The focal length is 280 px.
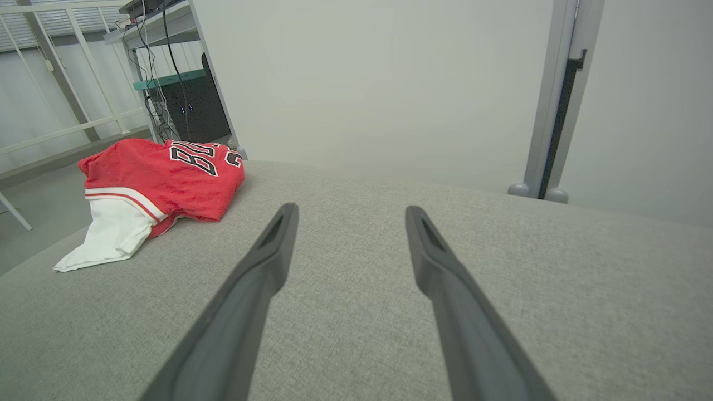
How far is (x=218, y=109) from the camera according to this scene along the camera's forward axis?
203.2 cm

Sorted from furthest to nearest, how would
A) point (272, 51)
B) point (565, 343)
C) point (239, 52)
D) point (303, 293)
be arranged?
point (239, 52) → point (272, 51) → point (303, 293) → point (565, 343)

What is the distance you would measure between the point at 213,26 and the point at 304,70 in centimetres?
38.7

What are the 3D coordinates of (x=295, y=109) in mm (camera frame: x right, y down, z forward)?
(-179, -269, 831)

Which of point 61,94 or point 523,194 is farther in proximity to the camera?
point 61,94

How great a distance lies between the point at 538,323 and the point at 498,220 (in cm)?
12.9

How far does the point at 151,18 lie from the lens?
1.125m

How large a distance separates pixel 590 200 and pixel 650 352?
472 mm

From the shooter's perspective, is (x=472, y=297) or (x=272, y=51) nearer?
(x=472, y=297)

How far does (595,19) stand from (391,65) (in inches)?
14.16

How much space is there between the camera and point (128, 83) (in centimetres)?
238.4

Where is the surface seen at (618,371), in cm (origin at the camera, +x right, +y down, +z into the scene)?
(15.0, 9.9, 14.4)

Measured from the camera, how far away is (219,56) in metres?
0.899

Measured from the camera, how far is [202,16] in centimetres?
85.4

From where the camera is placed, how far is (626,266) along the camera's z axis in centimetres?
21.0

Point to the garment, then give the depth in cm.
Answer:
(150, 190), 34.6 cm

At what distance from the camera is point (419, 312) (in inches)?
7.69

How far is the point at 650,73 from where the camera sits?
39.1cm
